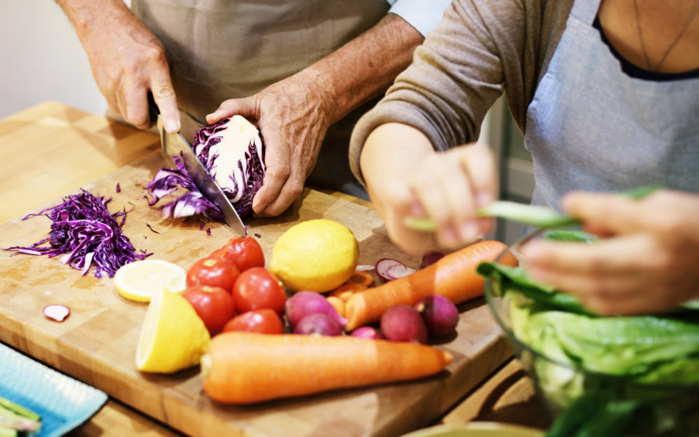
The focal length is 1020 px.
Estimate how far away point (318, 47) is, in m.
1.214
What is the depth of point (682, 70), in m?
0.883
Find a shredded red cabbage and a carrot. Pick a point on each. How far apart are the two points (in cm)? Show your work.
Shredded red cabbage: at (85, 235), depth ≈ 102.7 cm
Carrot: at (308, 365), depth ≈ 80.6 cm
Difference across the image ≈ 25.2 cm
Depth difference = 102.7 - 80.6 = 22.1 cm
Distance = √(difference across the image² + depth difference²) = √(25.2² + 22.1²) = 33.5 cm
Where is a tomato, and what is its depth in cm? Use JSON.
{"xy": [256, 322], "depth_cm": 84.0}
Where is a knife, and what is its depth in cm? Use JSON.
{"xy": [196, 170], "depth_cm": 112.8}
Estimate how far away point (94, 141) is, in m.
1.339
